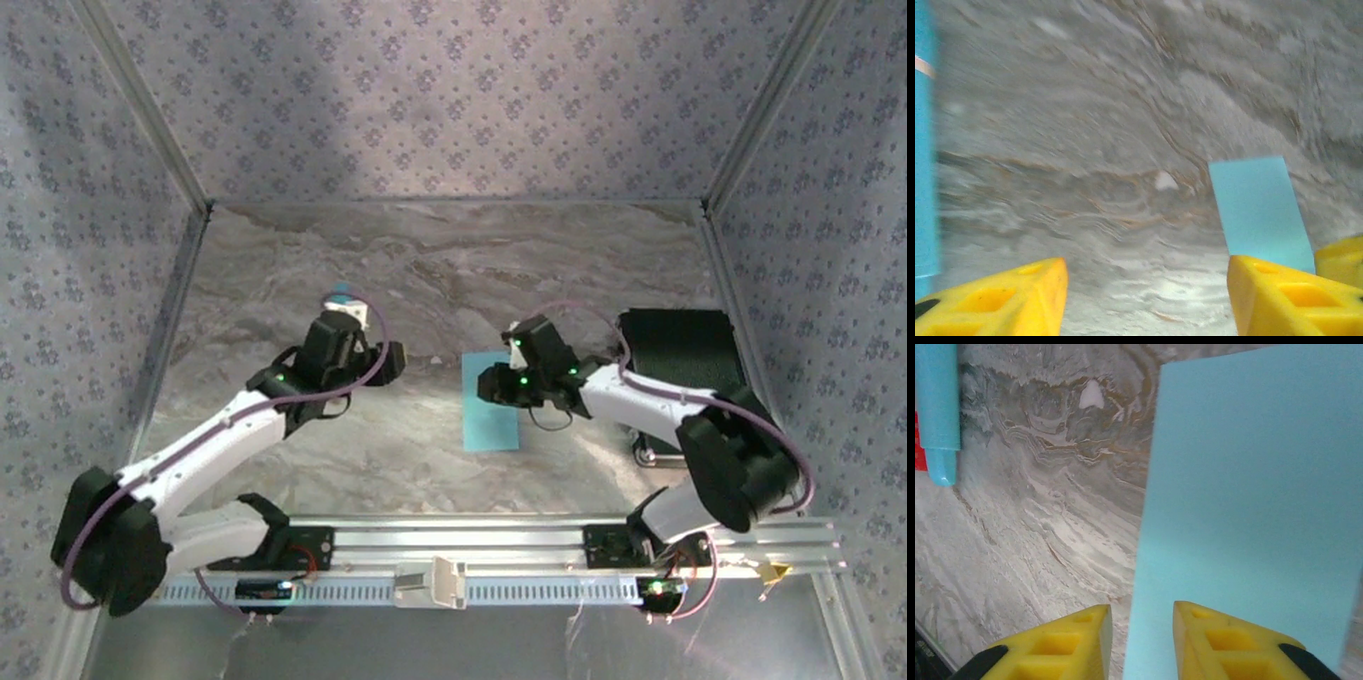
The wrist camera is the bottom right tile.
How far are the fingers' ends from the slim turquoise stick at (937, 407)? Estimated at 27.6 cm.
